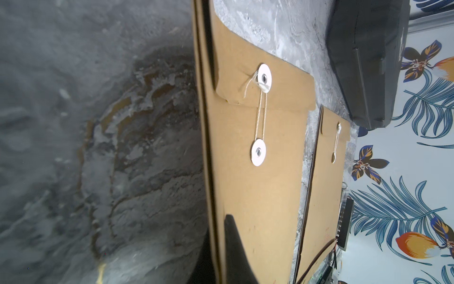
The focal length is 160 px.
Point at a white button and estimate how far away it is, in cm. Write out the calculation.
Pixel: (259, 147)
Edges: (258, 138), (258, 166)
Apparent span = 166 - 138 = 28 px
True span ≈ 2.6 cm
Depth = focal length * true span / apparent span = 160 * 2.6 / 28 = 14.9 cm
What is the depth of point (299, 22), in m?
0.19
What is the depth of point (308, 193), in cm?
28.0
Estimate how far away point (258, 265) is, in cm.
18.6
